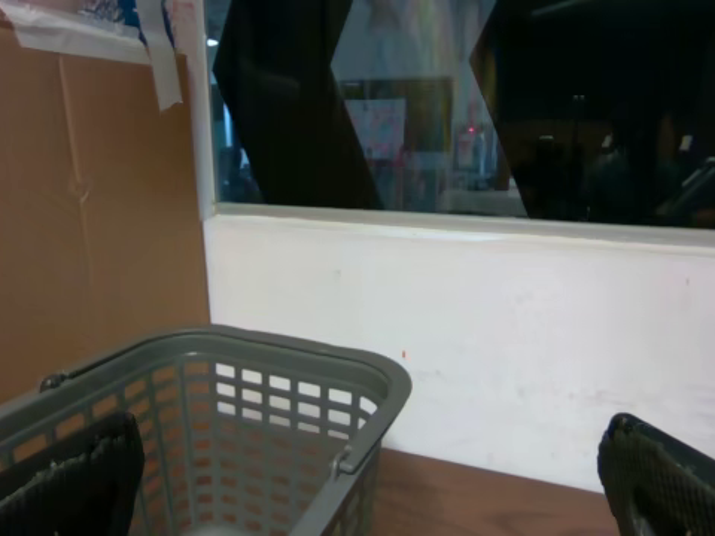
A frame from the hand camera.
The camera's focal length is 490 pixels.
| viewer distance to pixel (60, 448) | 7.8 centimeters |
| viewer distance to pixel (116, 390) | 46.8 centimeters |
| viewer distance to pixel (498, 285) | 65.6 centimeters |
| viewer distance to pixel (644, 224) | 61.2 centimeters |
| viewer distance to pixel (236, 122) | 78.1 centimeters |
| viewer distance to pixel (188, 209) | 75.7 centimeters |
